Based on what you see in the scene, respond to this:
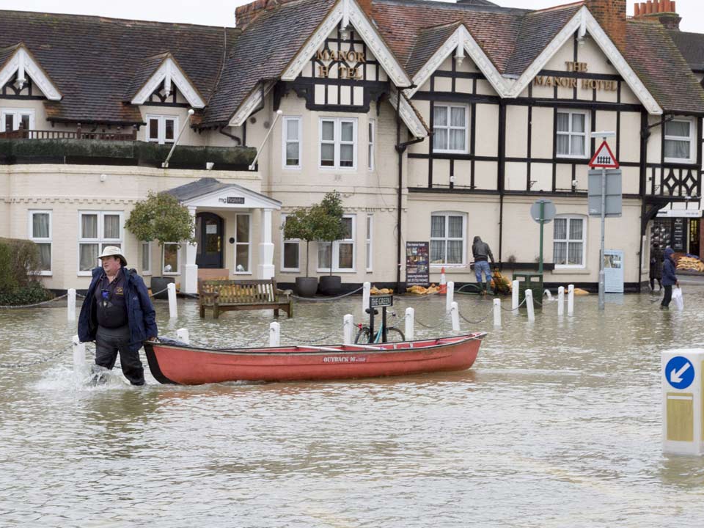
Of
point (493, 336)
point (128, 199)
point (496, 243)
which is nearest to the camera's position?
point (493, 336)

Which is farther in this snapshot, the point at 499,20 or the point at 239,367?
the point at 499,20

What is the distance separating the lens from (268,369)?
1740 centimetres

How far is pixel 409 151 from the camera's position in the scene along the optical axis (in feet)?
133

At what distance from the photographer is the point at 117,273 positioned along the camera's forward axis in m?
16.3

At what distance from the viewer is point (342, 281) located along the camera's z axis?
3903 cm

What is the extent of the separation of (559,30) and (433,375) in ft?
80.6

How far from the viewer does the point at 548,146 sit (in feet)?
140

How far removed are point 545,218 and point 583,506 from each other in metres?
23.4

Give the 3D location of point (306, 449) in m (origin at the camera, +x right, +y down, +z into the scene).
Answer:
(-0.44, 1.82, 12.72)

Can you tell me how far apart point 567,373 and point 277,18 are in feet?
78.7

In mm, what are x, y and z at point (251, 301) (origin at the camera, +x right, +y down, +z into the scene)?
(-2246, 831, 29191)

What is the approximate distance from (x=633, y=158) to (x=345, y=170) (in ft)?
35.3

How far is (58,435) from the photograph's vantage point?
1331cm

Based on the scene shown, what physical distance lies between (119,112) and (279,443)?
26.7 m

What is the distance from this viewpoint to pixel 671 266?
32751 mm

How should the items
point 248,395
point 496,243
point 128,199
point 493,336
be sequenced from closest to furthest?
point 248,395, point 493,336, point 128,199, point 496,243

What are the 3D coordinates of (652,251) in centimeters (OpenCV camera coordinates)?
(1027, -44, 4481)

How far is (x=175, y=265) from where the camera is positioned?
36.1 meters

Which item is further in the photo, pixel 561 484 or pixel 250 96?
pixel 250 96

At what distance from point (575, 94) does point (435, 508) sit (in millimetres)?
33682

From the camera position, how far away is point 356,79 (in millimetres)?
38325

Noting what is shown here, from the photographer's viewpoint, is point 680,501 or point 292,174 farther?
point 292,174
